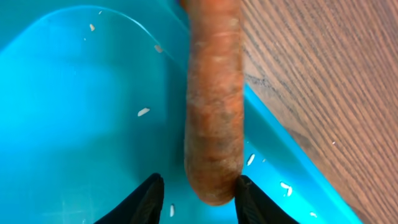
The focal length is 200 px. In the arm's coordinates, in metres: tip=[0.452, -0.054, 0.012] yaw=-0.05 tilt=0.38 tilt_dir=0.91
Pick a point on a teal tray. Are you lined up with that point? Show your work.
Teal tray: at (74, 112)
Going straight down, the gripper lands at: (197, 184)
Offset right in the image ≈ -0.056 m
Offset up in the image ≈ 0.033 m
Image right, in the arm's axes = (cos(yaw), sin(yaw)) = (cos(-0.05), sin(-0.05)) = (0.999, -0.050)
Image up, in the arm's axes = (-sin(yaw), cos(yaw)) = (0.050, 0.999)
Move = offset right · image right + offset up · image up = -0.056 · (0.999, -0.050) + 0.033 · (0.050, 0.999) = (-0.054, 0.036) m
New position = tip + move = (0.452, -0.054) + (-0.054, 0.036) = (0.398, -0.018) m
Distance to move = √((-0.054)² + 0.036²) = 0.065 m
Lined up (within 0.02 m)? 0.065 ≥ 0.02, so no
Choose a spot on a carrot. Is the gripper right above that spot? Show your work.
Carrot: at (214, 93)
Going straight down, the gripper lands at: (197, 184)
Offset right in the image ≈ 0.005 m
Offset up in the image ≈ 0.043 m
Image right, in the arm's axes = (cos(yaw), sin(yaw)) = (cos(-0.05), sin(-0.05)) = (0.999, -0.050)
Image up, in the arm's axes = (-sin(yaw), cos(yaw)) = (0.050, 0.999)
Move = offset right · image right + offset up · image up = 0.005 · (0.999, -0.050) + 0.043 · (0.050, 0.999) = (0.007, 0.043) m
New position = tip + move = (0.452, -0.054) + (0.007, 0.043) = (0.459, -0.011) m
Distance to move = √(0.007² + 0.043²) = 0.044 m
Lined up (within 0.02 m)? 0.044 ≥ 0.02, so no
